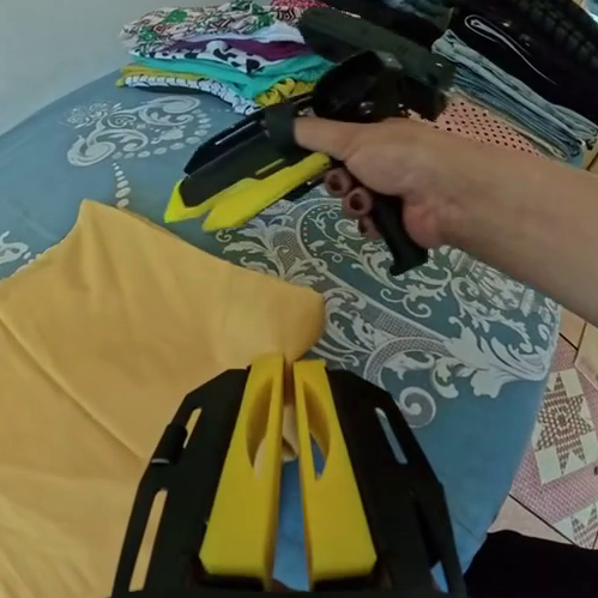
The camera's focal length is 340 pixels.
Q1. How far does pixel (x=491, y=310) lie from the point of view of this shot?
A1. Approximately 313 millimeters.

Q2. How far does pixel (x=563, y=473) lie from the point of view of this shot?
A2. Approximately 740 millimeters.

Q3. How far does pixel (x=35, y=581) lie from the point of view of this shot?
A3. Approximately 134 millimeters.

Q4. How far does pixel (x=478, y=458) lie from the point of view of this shot?
A4. Approximately 223 millimeters.

Q5. How far does pixel (x=108, y=116) lie from the point of view of this shot?
A5. Approximately 525 millimeters.

Q6. How far does pixel (x=91, y=120) lie from the point of view of this shot?
A6. Approximately 518 millimeters.

Q7. Guess how far pixel (x=88, y=464) is from the lens.
A7. Approximately 192 millimeters.

Q8. Between pixel (x=108, y=116) and pixel (x=563, y=473), how far is it?
A8. Approximately 1453 millimeters.

